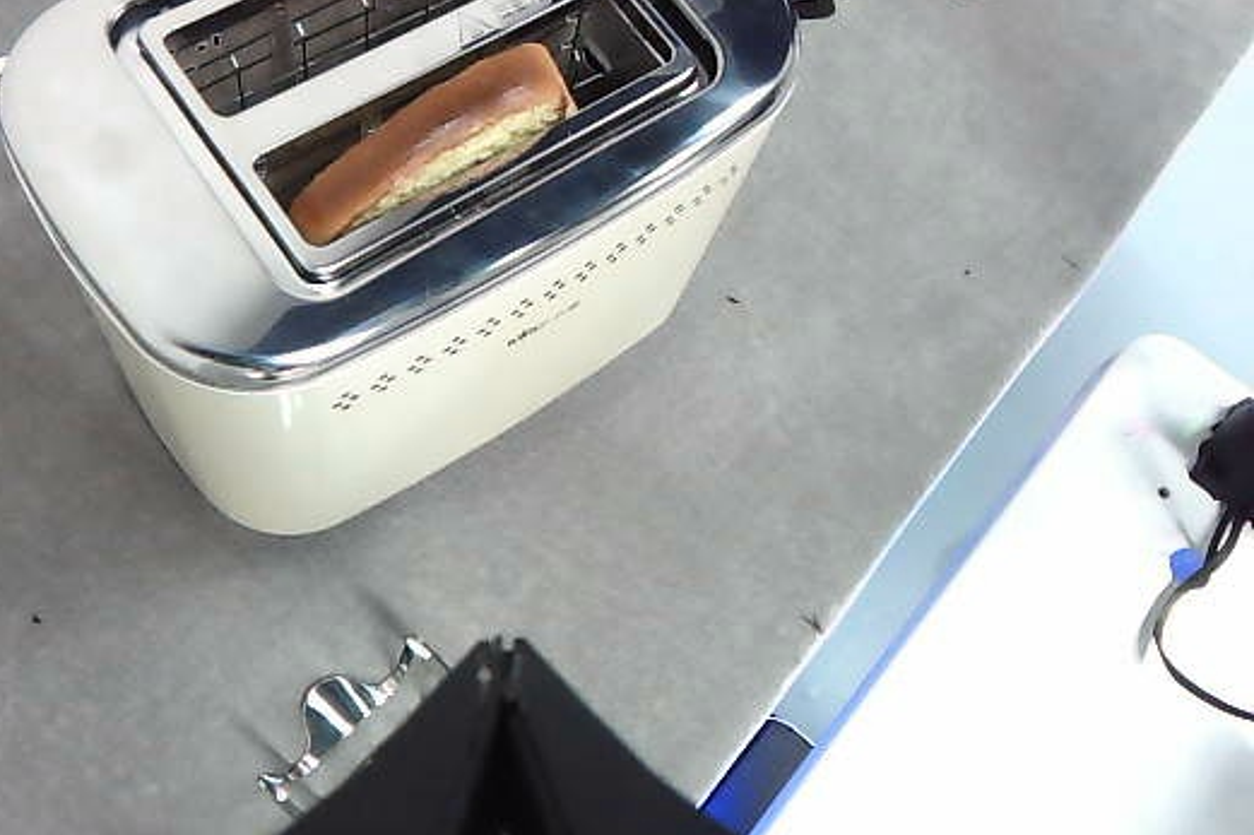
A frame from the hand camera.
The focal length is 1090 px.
<question>narrower than 0.04 metres, the slice?
A: No
B: Yes</question>
<answer>B</answer>
<question>I want to know how far the slice is from the camera.
A: 0.613 metres
B: 0.312 metres</question>
<answer>B</answer>
<question>how long is the slice actually, not in the image
A: 0.023 metres
B: 0.046 metres
C: 0.092 metres
D: 0.011 metres</question>
<answer>C</answer>
